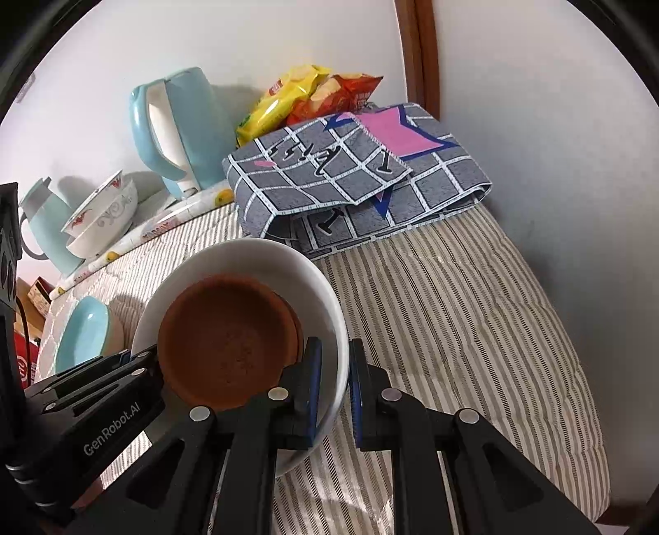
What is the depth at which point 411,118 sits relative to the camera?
0.251 meters

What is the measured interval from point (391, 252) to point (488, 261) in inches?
3.72

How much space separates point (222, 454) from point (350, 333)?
0.456ft

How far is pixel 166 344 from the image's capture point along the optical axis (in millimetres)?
101

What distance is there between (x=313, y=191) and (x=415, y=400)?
0.201 metres

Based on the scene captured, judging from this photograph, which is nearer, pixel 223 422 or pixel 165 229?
pixel 223 422

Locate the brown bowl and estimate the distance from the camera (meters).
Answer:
[225, 341], 0.121 meters

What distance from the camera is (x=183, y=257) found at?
0.278m

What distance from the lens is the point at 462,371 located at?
158 mm

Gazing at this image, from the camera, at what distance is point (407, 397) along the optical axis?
0.074 meters

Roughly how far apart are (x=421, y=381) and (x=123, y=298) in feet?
1.217

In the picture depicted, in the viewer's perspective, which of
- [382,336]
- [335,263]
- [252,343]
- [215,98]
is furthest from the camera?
[215,98]

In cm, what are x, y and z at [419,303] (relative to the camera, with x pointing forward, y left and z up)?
(19.3, -6.7, -1.9)

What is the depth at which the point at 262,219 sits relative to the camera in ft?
0.626

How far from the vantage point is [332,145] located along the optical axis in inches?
10.14

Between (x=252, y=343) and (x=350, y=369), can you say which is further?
(x=252, y=343)

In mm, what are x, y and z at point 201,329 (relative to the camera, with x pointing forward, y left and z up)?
(117, 69, -26)

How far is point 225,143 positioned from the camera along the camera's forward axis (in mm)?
313
